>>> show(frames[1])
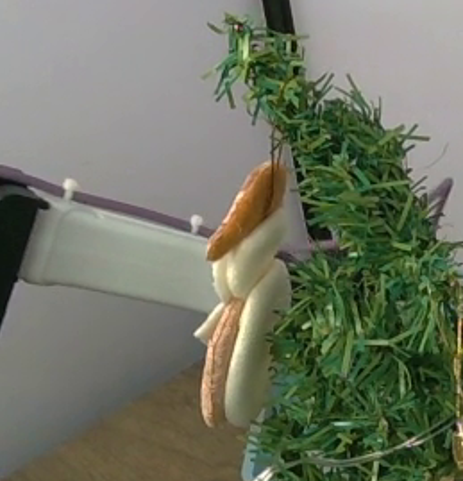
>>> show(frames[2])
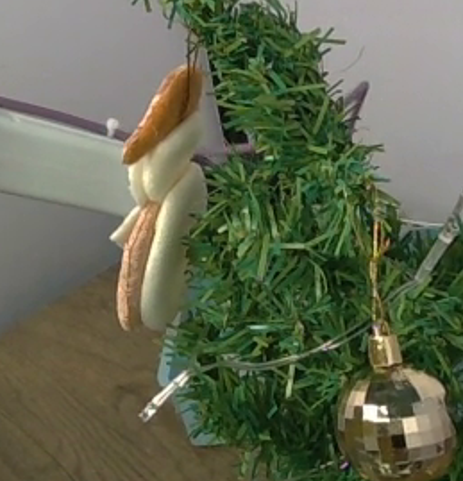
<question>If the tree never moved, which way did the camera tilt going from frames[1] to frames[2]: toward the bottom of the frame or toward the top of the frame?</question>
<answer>toward the bottom of the frame</answer>
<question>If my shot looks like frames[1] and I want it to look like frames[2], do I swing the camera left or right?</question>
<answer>right</answer>
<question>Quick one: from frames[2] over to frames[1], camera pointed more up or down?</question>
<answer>up</answer>
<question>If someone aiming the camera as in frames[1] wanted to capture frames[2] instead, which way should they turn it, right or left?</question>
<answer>right</answer>
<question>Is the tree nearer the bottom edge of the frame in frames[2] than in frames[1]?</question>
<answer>no</answer>
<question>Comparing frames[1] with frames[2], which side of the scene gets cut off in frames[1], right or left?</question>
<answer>right</answer>
